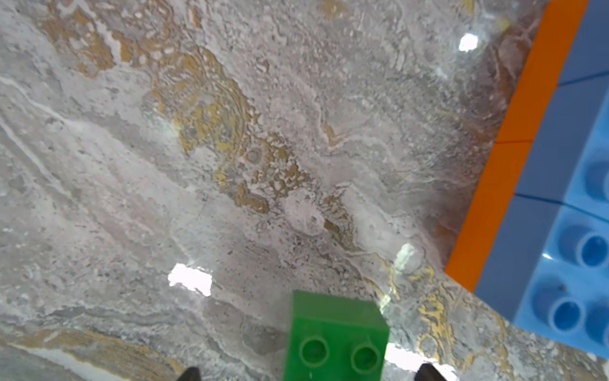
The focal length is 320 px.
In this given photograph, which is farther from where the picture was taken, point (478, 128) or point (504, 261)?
point (478, 128)

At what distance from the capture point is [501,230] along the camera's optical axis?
0.096 meters

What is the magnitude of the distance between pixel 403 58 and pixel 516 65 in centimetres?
4.0

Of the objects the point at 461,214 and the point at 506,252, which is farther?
the point at 461,214

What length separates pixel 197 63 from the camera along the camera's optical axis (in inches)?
4.27

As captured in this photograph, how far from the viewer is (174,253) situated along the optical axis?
114 millimetres

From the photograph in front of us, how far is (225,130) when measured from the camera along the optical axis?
0.363 ft

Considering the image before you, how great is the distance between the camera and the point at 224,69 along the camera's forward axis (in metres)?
0.109

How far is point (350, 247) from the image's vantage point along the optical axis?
4.59 inches

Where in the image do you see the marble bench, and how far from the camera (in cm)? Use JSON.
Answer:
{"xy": [81, 115], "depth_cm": 10.9}

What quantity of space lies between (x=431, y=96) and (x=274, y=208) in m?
0.066

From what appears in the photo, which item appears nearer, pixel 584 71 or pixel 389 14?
pixel 584 71

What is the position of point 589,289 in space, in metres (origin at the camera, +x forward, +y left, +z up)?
(0.080, -0.073, -0.024)

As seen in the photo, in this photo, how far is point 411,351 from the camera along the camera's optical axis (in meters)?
0.122

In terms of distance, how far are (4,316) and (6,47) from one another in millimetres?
86

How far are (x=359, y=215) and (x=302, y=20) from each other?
0.214 feet

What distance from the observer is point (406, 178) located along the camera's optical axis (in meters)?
0.115

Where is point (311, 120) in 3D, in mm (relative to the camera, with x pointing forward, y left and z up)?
(112, -2, 23)

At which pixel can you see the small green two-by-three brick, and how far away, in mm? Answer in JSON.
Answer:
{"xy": [333, 338], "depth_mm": 99}
